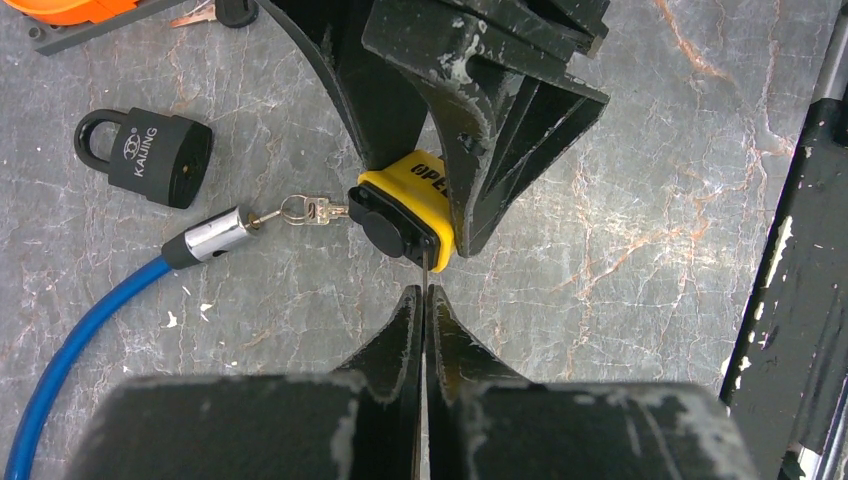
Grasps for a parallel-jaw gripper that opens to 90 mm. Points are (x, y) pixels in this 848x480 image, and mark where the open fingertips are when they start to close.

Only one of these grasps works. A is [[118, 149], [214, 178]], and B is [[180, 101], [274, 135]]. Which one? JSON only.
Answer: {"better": "A", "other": "slips"}

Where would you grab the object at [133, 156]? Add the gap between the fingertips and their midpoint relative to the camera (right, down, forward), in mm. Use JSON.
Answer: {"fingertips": [[161, 101], [178, 222]], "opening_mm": 83, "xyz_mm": [-174, -53, 286]}

